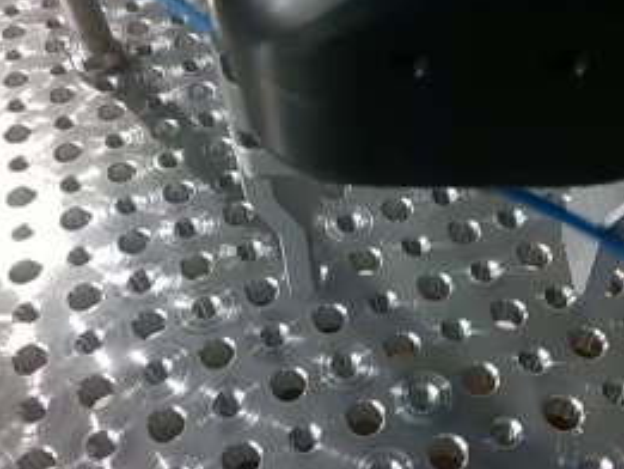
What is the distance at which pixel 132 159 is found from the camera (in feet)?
0.746

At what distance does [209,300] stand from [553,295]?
0.089 metres

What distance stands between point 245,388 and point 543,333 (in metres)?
0.073

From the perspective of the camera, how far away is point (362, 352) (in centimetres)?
17.6

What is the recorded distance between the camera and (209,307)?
190 mm

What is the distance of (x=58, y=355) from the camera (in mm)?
186

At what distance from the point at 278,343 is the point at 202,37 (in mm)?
130

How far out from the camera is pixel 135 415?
0.566 ft

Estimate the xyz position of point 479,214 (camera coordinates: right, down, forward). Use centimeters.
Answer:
(4.7, -0.6, 19.9)

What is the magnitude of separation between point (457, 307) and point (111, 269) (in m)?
0.093

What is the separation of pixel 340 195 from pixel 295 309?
0.042 meters

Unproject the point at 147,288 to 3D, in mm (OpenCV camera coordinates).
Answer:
(-43, 14, 196)

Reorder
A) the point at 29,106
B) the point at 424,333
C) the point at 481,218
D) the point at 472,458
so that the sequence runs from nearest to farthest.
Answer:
the point at 472,458, the point at 424,333, the point at 481,218, the point at 29,106

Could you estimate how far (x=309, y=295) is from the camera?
0.612 feet

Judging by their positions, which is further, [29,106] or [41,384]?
[29,106]

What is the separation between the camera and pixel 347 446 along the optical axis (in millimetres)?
161

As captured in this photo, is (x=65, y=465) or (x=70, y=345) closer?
(x=65, y=465)

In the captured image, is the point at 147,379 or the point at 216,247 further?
the point at 216,247

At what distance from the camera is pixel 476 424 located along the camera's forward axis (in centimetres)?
16.0

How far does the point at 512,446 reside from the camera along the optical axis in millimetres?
156

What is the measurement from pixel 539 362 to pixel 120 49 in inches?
6.85

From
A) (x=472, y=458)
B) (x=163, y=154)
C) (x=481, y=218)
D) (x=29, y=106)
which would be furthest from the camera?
(x=29, y=106)

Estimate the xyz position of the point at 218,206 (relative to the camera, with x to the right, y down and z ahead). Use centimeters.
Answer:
(-2.6, -0.8, 21.1)
